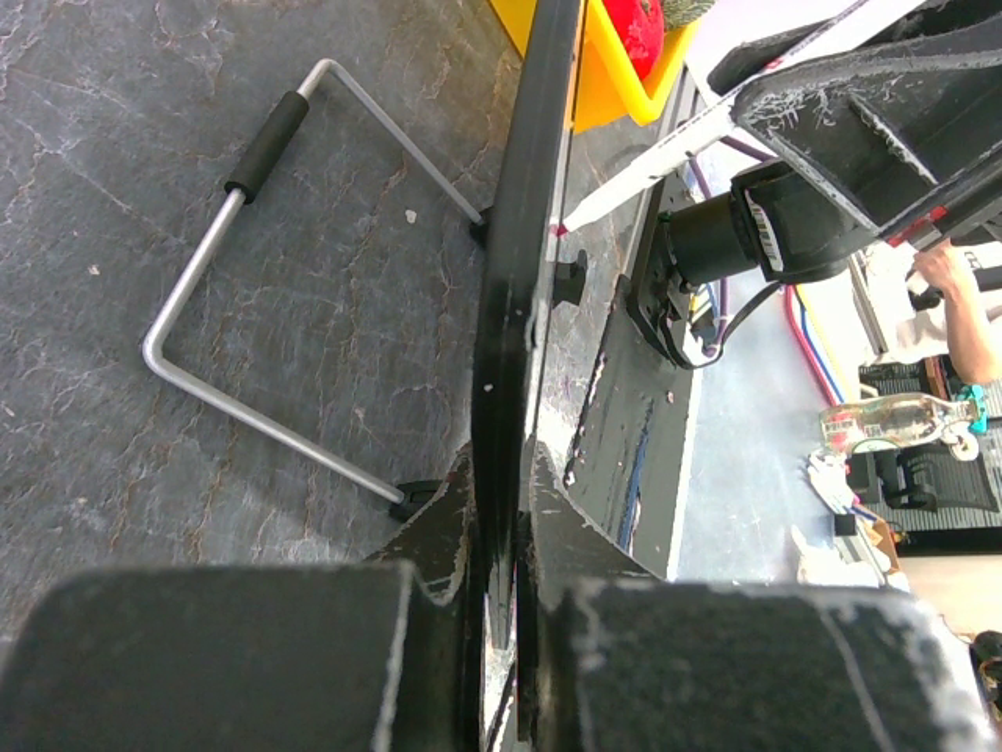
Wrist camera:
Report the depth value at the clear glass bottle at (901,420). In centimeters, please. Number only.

73.5

